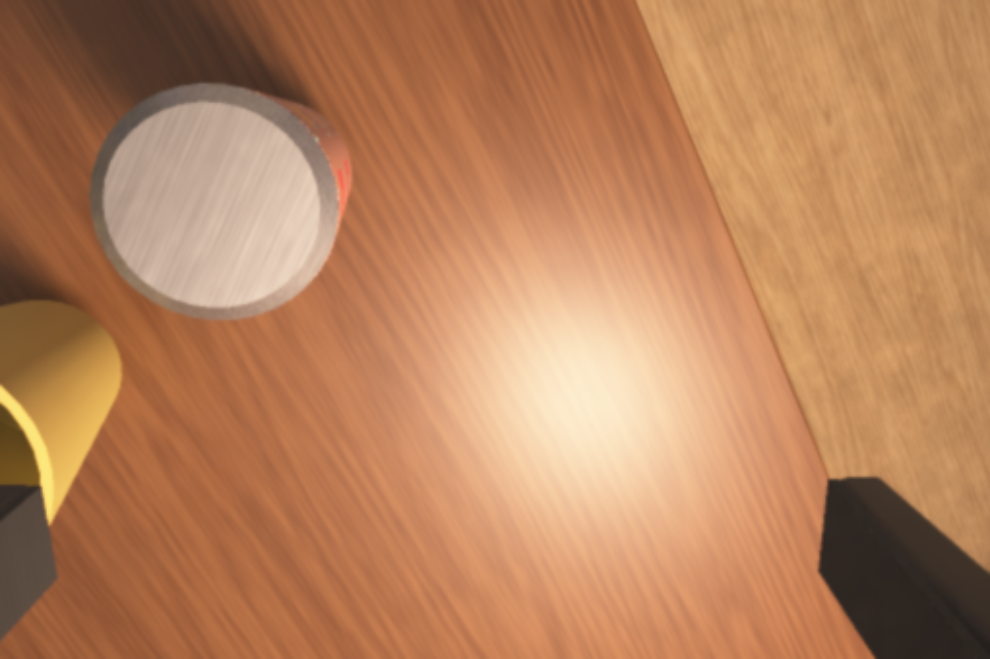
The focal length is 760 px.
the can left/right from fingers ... Left: 5.3 centimetres.
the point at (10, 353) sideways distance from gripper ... Left: 13.3 centimetres.
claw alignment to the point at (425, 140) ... Left: 2.2 centimetres, up: 3.9 centimetres.
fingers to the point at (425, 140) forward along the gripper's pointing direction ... 21.2 centimetres.
